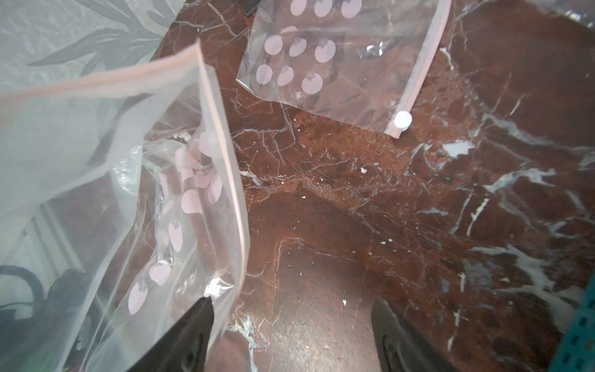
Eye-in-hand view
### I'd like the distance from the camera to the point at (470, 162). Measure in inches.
Approximately 6.8 inches

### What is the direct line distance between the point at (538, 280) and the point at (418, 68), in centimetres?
Approximately 18.0 centimetres

